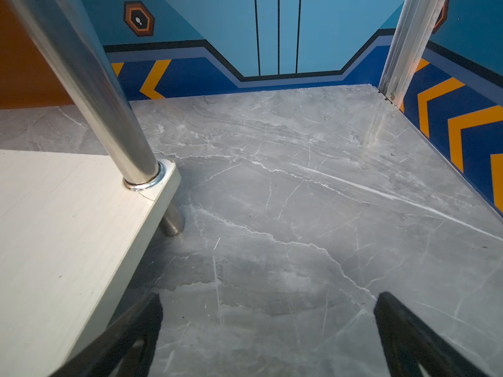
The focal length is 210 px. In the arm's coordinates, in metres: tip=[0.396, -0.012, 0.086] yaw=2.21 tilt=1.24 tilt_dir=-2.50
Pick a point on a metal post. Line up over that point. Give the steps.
Metal post: pixel (57, 24)
Where the gripper would land: (271, 340)
Error right in the image ≈ -0.092 m
Error up in the image ≈ 0.086 m
Image right, in the arm's axes = (cos(yaw), sin(yaw)) = (cos(2.21), sin(2.21)) = (-0.597, 0.803)
Image up, in the arm's axes = (-sin(yaw), cos(yaw)) = (-0.803, -0.597)
Move = error right × image right + error up × image up = -0.092 × (-0.597, 0.803) + 0.086 × (-0.803, -0.597) = (-0.014, -0.125) m
Target = tip + move = (0.396, -0.012) + (-0.014, -0.125) = (0.382, -0.137) m
Length of the move = √((-0.014)² + (-0.125)²) = 0.126 m
Already lined up (within 0.02 m)? 0.126 ≥ 0.02, so no
